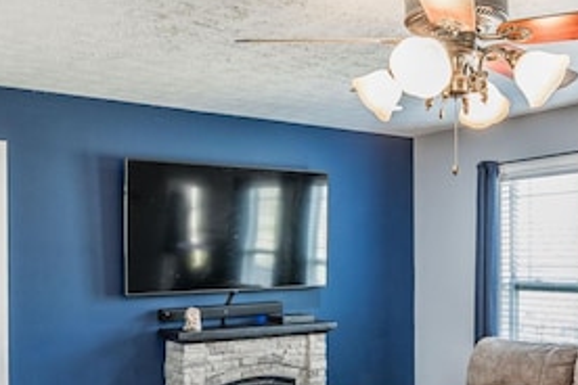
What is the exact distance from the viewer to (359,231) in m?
5.72

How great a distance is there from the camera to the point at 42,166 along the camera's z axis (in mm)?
4599

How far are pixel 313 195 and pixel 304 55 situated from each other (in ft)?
6.11

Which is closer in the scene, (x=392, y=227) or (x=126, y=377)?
(x=126, y=377)

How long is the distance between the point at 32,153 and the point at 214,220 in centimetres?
113

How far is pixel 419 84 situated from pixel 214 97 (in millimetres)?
2726

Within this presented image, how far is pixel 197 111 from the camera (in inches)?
200

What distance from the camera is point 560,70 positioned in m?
2.20

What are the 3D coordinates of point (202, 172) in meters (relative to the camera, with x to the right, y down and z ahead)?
(-0.54, -0.12, 4.93)

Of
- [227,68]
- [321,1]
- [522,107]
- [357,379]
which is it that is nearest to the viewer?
[321,1]

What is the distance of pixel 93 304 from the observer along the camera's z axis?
4677mm

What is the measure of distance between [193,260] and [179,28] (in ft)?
6.31

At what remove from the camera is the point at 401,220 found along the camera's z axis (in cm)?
594

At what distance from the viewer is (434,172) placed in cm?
580

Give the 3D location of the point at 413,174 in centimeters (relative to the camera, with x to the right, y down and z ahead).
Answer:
(102, -14, 603)

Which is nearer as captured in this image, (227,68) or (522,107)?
(227,68)

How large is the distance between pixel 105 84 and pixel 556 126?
9.14 feet

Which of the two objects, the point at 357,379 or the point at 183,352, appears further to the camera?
the point at 357,379

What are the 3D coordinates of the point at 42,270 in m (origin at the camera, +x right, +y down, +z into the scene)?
(-1.40, 0.47, 4.55)

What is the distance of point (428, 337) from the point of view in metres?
5.75

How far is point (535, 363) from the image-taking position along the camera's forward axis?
4.19m

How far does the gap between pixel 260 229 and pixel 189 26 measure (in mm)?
2073

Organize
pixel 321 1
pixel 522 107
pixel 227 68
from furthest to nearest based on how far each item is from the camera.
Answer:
pixel 522 107 → pixel 227 68 → pixel 321 1
